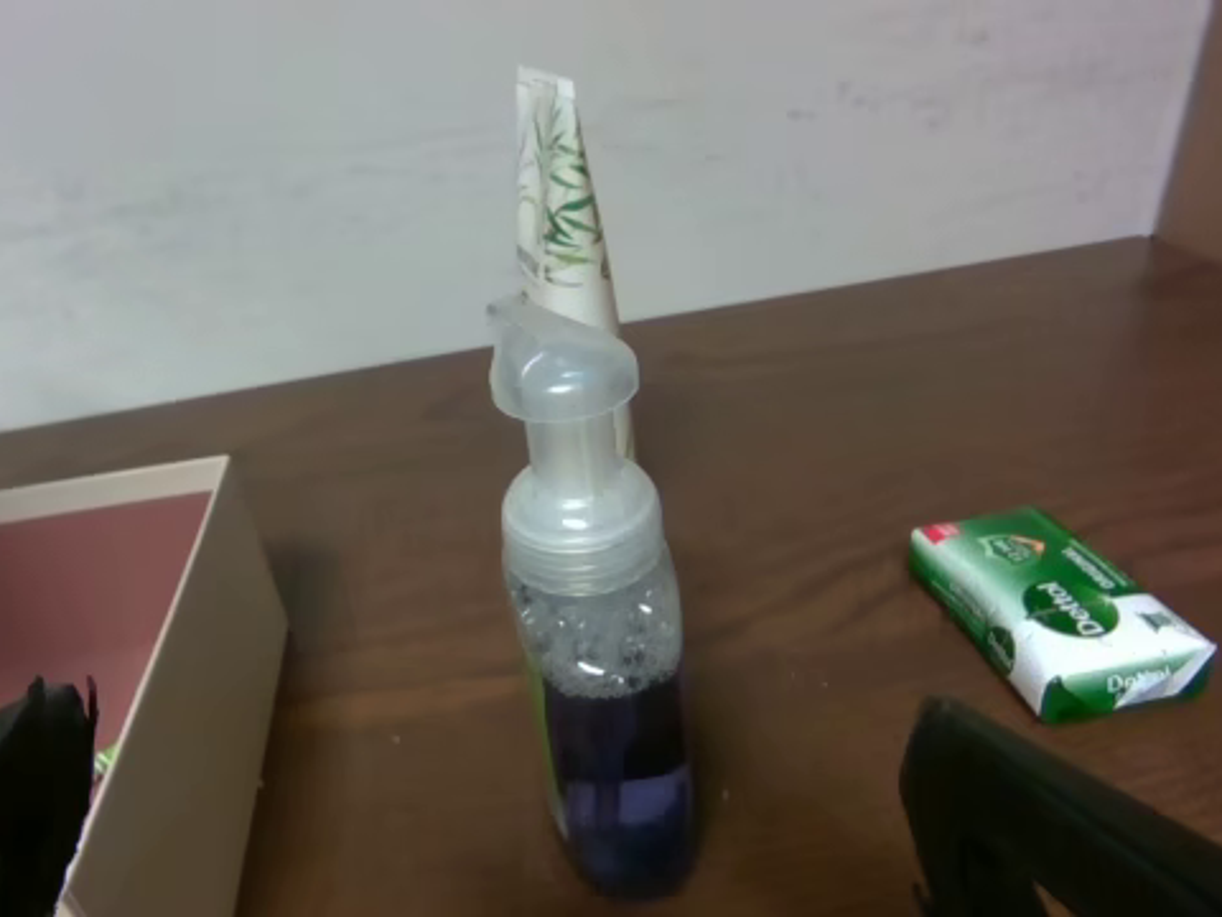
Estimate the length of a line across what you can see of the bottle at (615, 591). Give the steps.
True size ≈ 4.1 cm
Edge pixels: (514, 610), (675, 580)
Size in pixels = √((675 - 514)² + (610 - 580)²) = 164 px
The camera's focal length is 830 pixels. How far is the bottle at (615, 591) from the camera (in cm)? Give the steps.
Distance from the camera = focal length · true size / size in pixels = 830 · 4.1 / 164 = 20.7 cm
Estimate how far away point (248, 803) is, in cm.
28.9
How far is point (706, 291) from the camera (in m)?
0.606
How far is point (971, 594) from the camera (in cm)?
30.7
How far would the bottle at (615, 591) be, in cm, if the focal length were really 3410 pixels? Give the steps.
Distance from the camera = focal length · true size / size in pixels = 3410 · 4.1 / 164 = 85.2 cm
